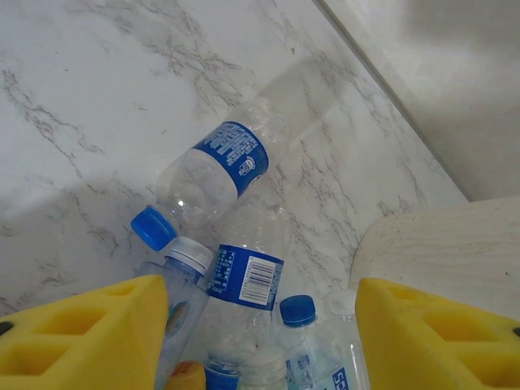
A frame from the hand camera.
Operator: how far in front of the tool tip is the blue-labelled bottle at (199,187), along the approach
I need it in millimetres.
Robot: About 142 millimetres.
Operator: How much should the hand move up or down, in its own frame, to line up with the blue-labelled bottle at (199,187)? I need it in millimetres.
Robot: 41 millimetres down.
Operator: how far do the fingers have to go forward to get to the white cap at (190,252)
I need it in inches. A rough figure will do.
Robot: About 4 inches.
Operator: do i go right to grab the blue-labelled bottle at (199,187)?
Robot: No.
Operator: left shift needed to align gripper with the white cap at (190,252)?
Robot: Yes.
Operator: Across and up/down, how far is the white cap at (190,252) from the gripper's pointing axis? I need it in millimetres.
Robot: 52 millimetres left, 75 millimetres down.
